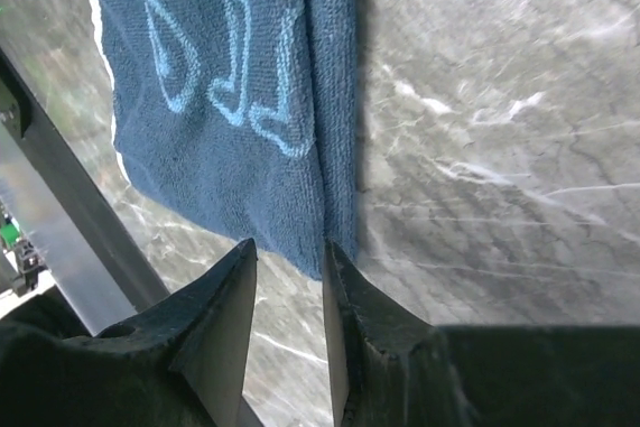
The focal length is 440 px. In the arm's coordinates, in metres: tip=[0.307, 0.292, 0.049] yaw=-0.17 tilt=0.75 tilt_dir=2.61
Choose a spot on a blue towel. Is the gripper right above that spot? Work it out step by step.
Blue towel: at (229, 24)
Where the gripper would land: (324, 223)
Offset right in the picture ≈ -0.040 m
Offset up in the picture ≈ 0.064 m
Picture right, in the arm's axes = (cos(yaw), sin(yaw)) = (cos(-0.17), sin(-0.17)) = (0.986, -0.169)
Picture up, in the arm's axes = (-sin(yaw), cos(yaw)) = (0.169, 0.986)
Move = offset right * picture right + offset up * picture up = -0.040 * (0.986, -0.169) + 0.064 * (0.169, 0.986) = (-0.029, 0.070) m
Goal = tip + move = (0.307, 0.292) + (-0.029, 0.070) = (0.278, 0.362) m
Length of the move = sqrt((-0.029)^2 + 0.070^2) = 0.076 m
Lined up (within 0.02 m)? 0.076 >= 0.02, so no
